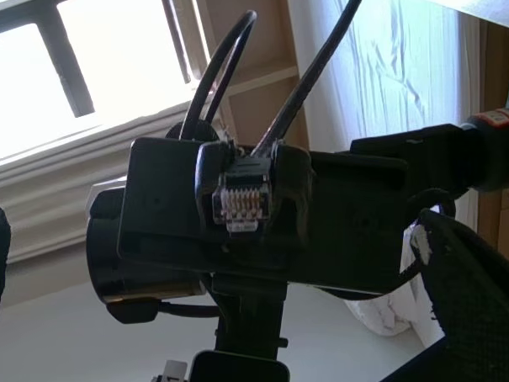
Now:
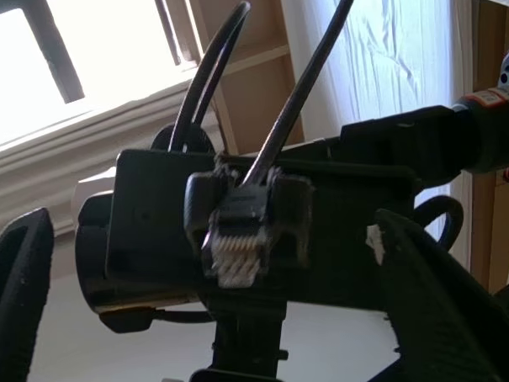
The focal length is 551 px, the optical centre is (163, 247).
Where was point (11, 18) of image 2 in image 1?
[25, 33]
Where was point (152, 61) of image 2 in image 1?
[163, 78]
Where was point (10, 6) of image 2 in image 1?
[25, 21]
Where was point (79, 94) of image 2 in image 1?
[89, 109]
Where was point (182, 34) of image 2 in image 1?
[193, 53]
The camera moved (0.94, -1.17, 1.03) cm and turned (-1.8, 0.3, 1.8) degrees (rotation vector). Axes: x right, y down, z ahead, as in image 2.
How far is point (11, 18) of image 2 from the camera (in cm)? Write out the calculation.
Match in image 1: (25, 33)
Lens distortion: small
Without the rotation = (25, 33) rotated by (1.8, -0.3, -1.8) degrees = (13, 17)
Disparity in x = 13 − 11 = 2 px, too small to triangulate
Depth by eye ≈ 236.7 cm
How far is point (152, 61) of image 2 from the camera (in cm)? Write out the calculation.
Match in image 1: (163, 78)
Lens distortion: small
Without the rotation = (163, 78) rotated by (1.8, -0.3, -1.8) degrees = (154, 59)
Disparity in x = 154 − 152 = 2 px, too small to triangulate
Depth by eye ≈ 255.5 cm
